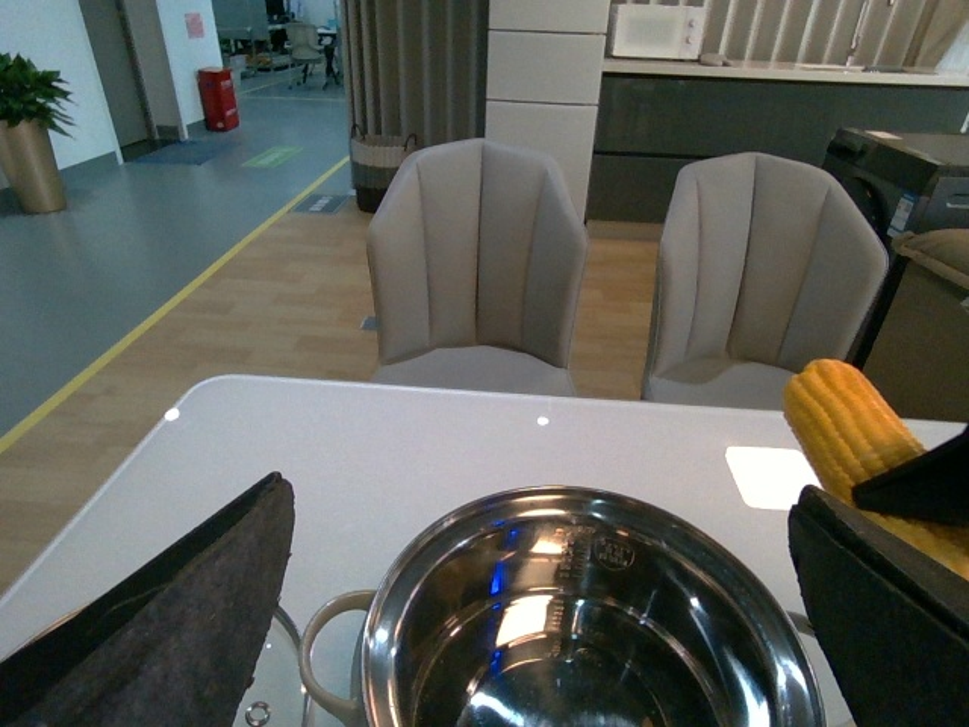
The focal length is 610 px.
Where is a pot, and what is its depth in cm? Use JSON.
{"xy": [606, 499], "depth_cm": 41.8}
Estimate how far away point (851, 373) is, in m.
0.287
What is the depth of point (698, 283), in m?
1.290
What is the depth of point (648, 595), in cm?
40.8
